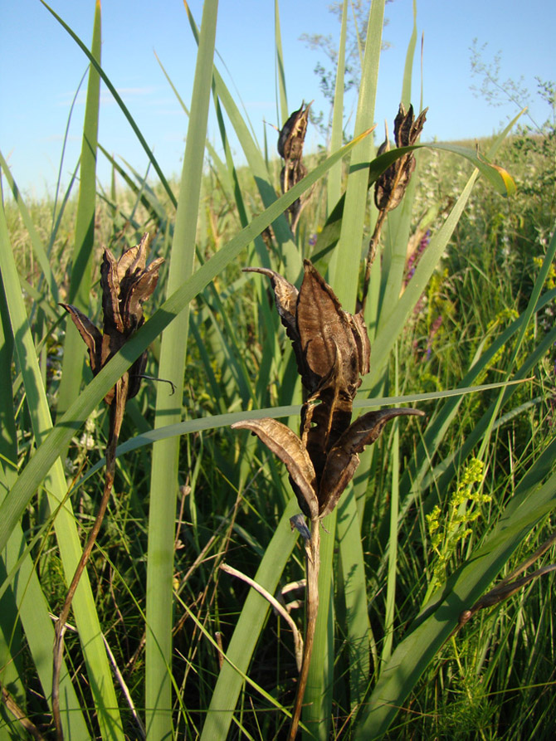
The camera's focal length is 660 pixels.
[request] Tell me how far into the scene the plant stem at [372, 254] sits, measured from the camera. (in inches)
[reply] The camera is 16.0 inches from the plant stem at [372, 254].
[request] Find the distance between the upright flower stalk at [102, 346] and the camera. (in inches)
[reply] About 10.6 inches from the camera.
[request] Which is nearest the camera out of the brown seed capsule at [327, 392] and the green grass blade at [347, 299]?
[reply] That's the brown seed capsule.
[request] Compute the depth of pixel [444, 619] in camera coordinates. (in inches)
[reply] The depth is 12.2 inches.
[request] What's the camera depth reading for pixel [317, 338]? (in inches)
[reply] Depth: 8.6 inches.
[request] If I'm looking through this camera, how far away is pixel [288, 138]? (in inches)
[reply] Maybe 16.5 inches.
